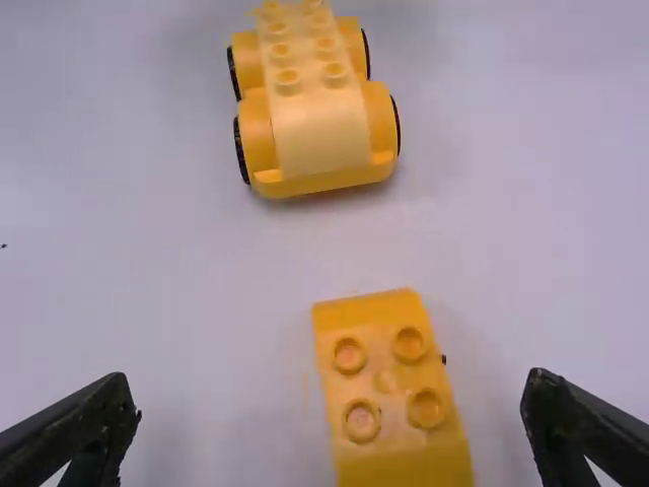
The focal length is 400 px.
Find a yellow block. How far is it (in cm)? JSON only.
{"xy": [398, 435], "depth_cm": 9.0}
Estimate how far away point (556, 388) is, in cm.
8.1
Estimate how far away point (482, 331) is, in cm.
12.6
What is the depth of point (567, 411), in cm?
7.7
